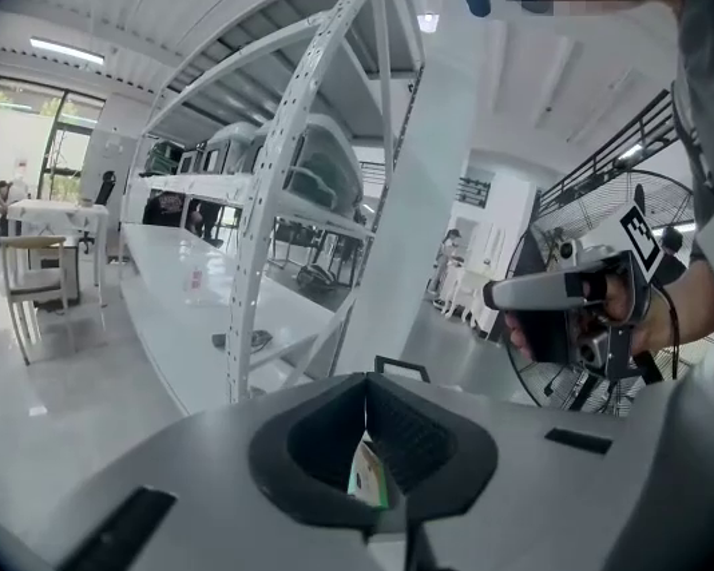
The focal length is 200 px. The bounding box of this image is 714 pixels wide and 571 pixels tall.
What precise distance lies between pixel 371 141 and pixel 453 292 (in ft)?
8.466

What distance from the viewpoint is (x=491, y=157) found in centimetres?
385.0

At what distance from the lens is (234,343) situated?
347 millimetres

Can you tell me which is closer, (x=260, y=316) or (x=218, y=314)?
(x=218, y=314)

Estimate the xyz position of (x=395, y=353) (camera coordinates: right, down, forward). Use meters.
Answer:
(0.134, 0.244, 0.698)

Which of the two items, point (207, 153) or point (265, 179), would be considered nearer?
point (265, 179)

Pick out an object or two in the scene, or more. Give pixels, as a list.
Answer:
- small package (365,471)

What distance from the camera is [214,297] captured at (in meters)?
0.688

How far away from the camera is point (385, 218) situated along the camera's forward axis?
663mm

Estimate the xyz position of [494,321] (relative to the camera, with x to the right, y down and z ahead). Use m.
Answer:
(1.650, 0.456, 2.157)

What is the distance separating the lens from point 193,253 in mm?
1067

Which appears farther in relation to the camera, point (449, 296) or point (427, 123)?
point (449, 296)

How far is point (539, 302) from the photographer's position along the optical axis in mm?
130

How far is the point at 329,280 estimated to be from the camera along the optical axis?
202.2 cm

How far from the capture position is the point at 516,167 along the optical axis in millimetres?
3646

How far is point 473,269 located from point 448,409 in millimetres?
3121

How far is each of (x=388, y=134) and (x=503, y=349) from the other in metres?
2.564

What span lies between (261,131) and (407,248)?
0.576 meters
